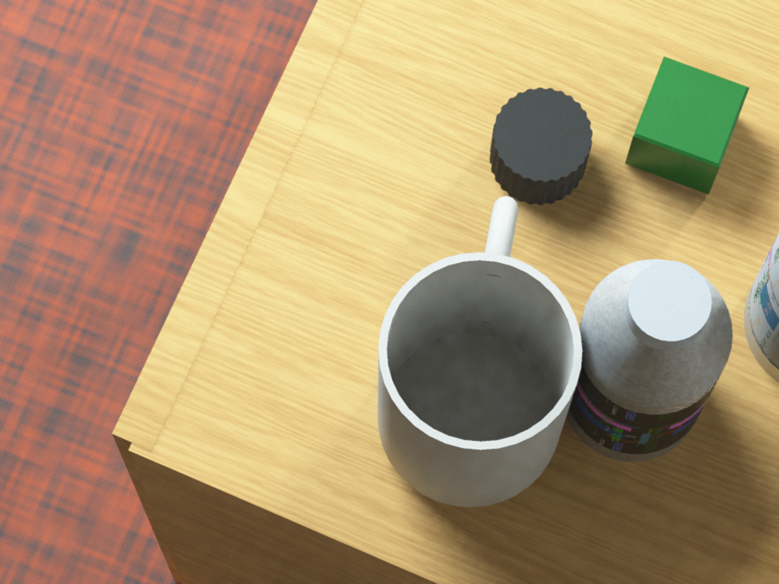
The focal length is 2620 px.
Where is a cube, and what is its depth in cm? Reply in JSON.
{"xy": [686, 125], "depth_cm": 107.1}
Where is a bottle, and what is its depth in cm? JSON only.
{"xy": [648, 359], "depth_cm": 95.8}
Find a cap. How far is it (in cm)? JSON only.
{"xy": [540, 146], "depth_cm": 107.4}
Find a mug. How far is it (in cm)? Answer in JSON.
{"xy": [476, 372], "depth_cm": 107.6}
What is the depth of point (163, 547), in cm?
131.6
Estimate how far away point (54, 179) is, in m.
1.48
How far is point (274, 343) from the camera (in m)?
1.08
